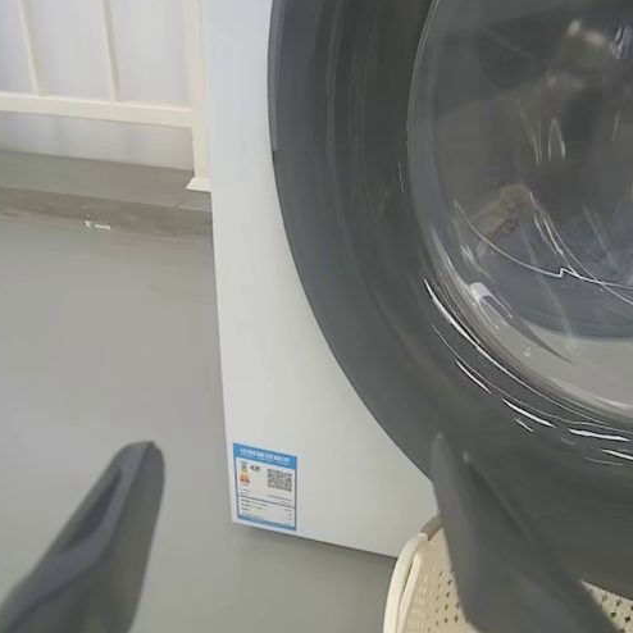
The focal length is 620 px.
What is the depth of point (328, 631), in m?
0.606
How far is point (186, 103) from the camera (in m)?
1.329
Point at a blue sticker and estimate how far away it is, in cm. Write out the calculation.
Position in the image: (264, 487)
Edge pixels: (233, 486), (297, 486)
Apparent size = 297 - 233 = 64 px
Real size ≈ 7.0 cm
Depth = focal length * real size / apparent size = 620 * 7.0 / 64 = 67.8 cm
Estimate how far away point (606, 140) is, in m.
0.400
